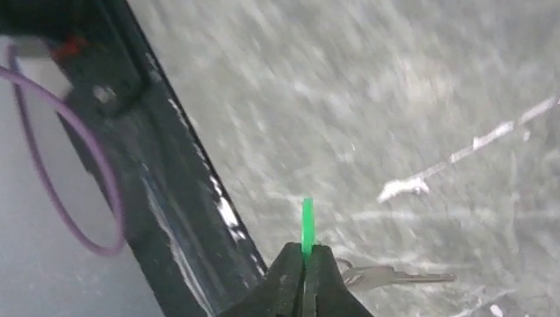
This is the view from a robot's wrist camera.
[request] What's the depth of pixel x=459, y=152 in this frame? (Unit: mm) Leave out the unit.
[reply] 262
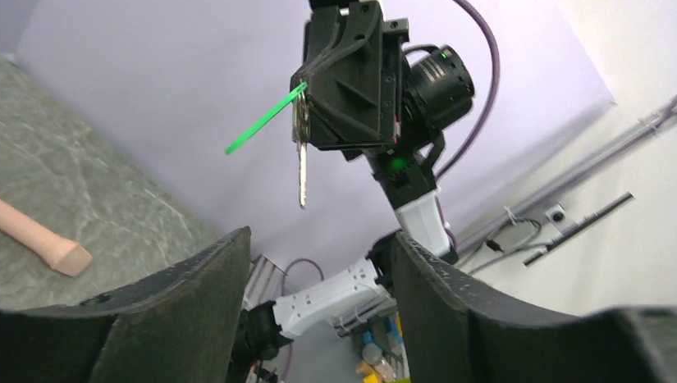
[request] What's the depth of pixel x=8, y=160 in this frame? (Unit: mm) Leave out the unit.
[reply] 597
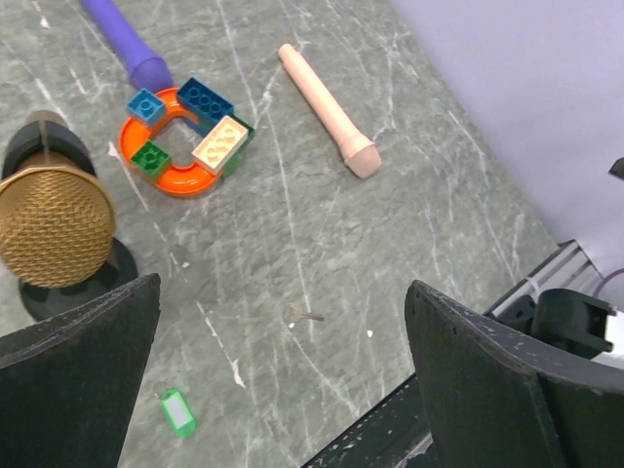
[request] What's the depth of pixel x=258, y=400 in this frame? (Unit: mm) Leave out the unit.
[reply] 457
